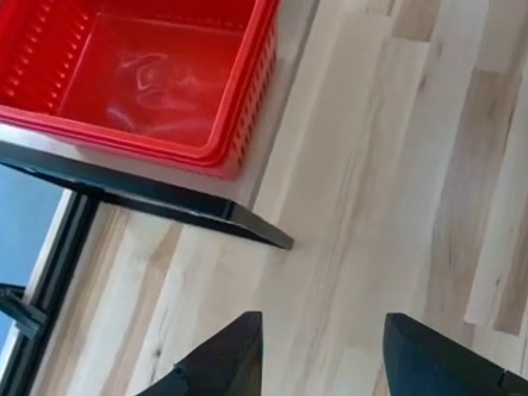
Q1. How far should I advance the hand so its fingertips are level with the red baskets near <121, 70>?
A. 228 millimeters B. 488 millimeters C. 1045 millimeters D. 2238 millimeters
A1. A

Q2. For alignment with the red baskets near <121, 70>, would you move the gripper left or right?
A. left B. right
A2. A

